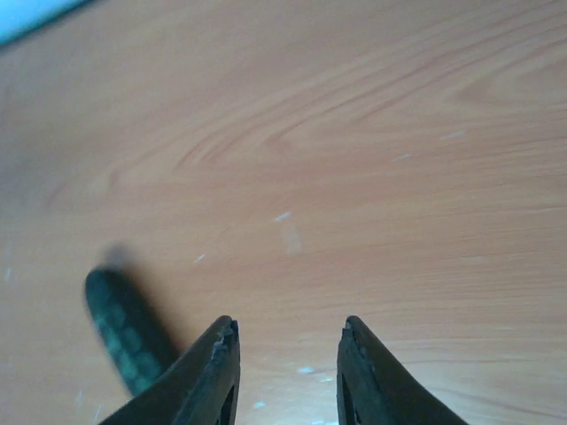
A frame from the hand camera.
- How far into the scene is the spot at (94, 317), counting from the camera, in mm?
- Somewhere near 325 mm.
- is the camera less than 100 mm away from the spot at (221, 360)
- yes
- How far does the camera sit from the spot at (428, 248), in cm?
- That's 24.0 cm.
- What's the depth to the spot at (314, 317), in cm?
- That's 27.3 cm.
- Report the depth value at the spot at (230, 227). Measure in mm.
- 304 mm, roughly.
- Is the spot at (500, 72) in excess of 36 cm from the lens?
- no
